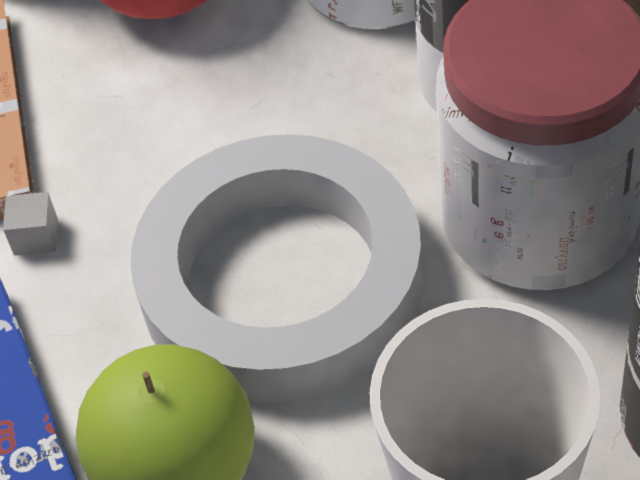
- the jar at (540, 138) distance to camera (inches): 20.9
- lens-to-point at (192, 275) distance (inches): 24.5
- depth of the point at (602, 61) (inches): 21.1
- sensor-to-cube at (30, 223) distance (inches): 24.5
